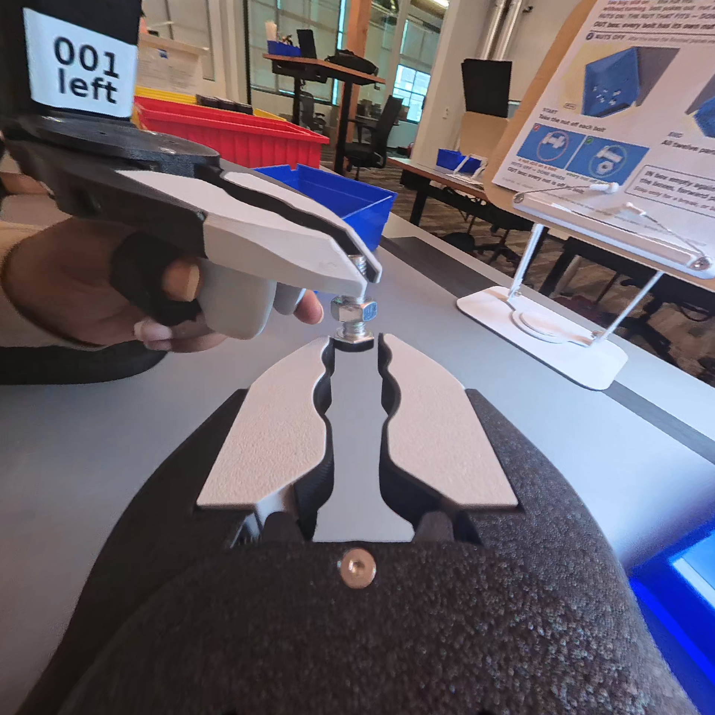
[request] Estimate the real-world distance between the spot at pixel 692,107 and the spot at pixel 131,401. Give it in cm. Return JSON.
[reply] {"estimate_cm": 57.3}
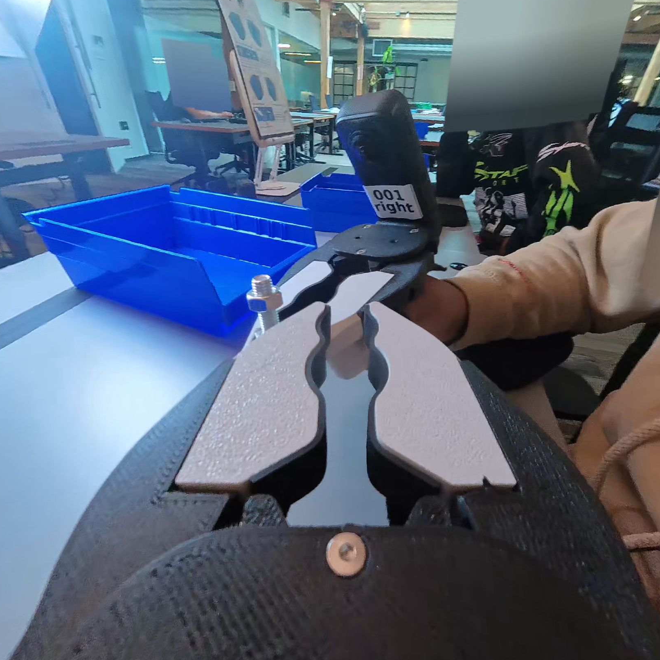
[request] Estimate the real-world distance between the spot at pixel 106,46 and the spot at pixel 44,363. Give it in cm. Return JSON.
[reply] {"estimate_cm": 633.7}
